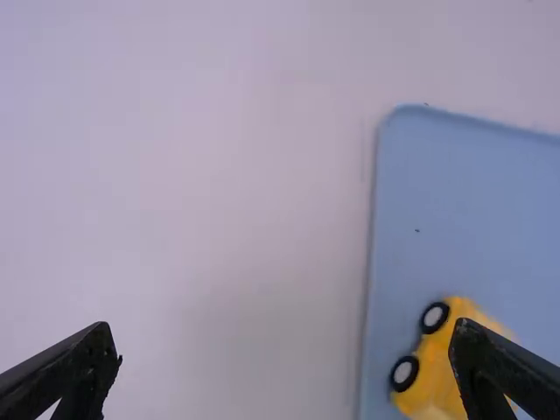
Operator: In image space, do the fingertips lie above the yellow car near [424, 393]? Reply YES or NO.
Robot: YES
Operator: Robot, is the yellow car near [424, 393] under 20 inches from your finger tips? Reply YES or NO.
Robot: YES
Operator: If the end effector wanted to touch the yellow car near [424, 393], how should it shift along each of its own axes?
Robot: right 3.9 inches, then down 5.6 inches, then forward 3.5 inches
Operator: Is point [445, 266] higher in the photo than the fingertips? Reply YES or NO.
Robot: YES
